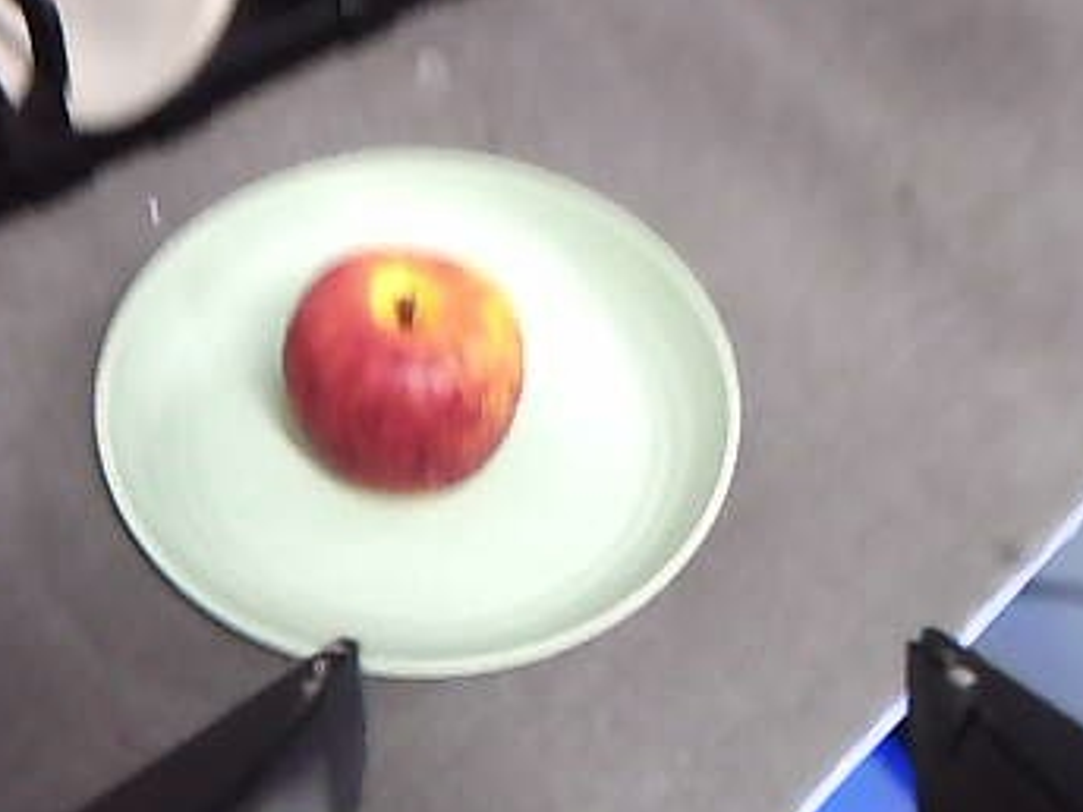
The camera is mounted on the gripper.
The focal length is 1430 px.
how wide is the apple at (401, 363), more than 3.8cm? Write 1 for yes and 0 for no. 1
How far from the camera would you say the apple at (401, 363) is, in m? ~0.407m
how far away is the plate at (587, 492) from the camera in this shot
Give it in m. ~0.458m
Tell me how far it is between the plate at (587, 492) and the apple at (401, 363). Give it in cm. ~8.3cm
